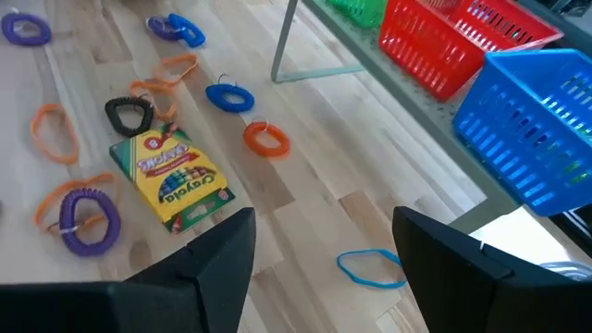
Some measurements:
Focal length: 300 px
Which side of the image should the orange coil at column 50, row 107 move toward to become horizontally centred? Right
Is my hand over to the left of the red basket at column 438, row 35? Yes or no? Yes
Judging by the image, which way, down or up, should the orange coil go to reach the red basket at column 438, row 35? Up
